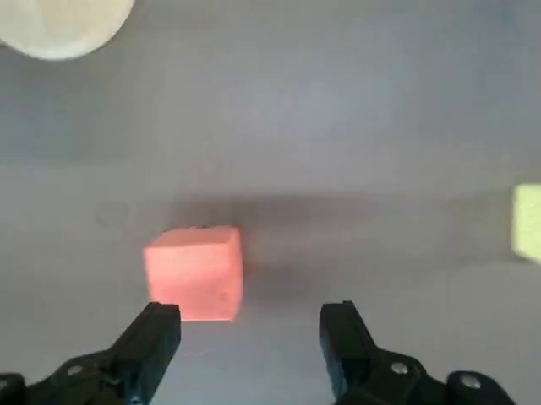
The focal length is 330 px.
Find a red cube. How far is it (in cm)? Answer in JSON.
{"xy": [197, 272], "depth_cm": 23.5}
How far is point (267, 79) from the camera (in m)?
0.27
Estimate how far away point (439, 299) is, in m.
0.30
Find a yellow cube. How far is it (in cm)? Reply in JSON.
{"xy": [528, 222], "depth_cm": 27.5}
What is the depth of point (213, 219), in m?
0.29
